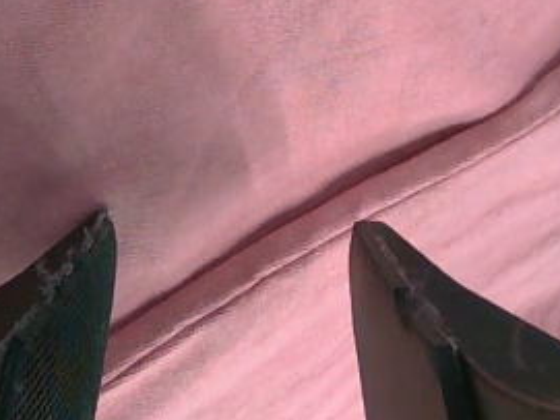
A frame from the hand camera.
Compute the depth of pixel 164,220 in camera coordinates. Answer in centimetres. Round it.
16 cm
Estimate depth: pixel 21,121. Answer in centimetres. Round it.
13 cm
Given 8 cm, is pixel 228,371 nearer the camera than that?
no
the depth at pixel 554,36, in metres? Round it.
0.21 m
